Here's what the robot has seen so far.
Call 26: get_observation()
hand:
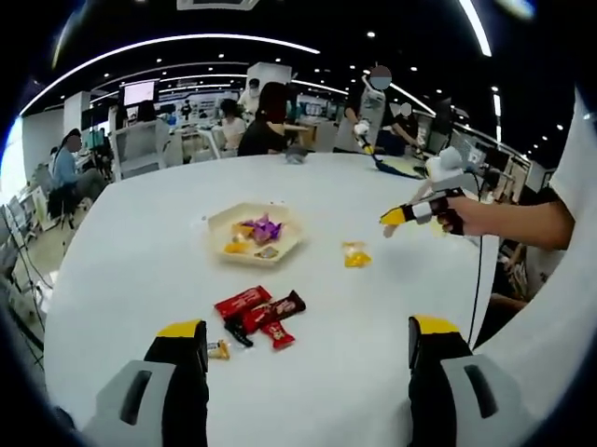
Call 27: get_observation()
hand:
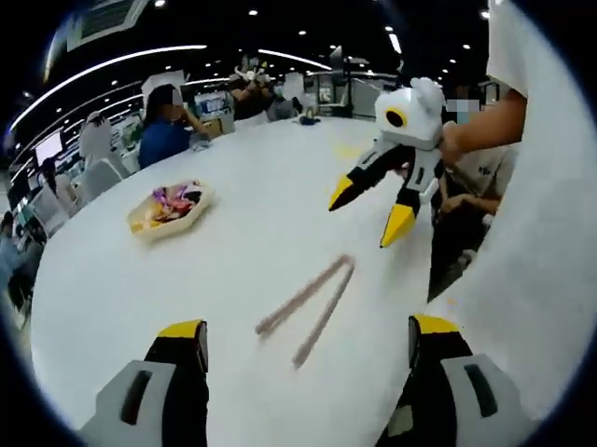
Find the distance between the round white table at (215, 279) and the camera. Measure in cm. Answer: 22.6
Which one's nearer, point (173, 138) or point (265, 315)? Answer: point (265, 315)
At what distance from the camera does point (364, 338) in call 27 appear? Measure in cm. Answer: 16.4
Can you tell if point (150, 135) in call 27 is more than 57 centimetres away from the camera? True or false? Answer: true
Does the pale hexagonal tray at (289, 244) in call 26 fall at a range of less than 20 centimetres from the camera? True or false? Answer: false
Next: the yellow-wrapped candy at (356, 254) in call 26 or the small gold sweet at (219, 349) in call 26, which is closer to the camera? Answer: small gold sweet
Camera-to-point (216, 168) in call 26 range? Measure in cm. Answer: 80.5
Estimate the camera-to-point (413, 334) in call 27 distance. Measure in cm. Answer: 8.3
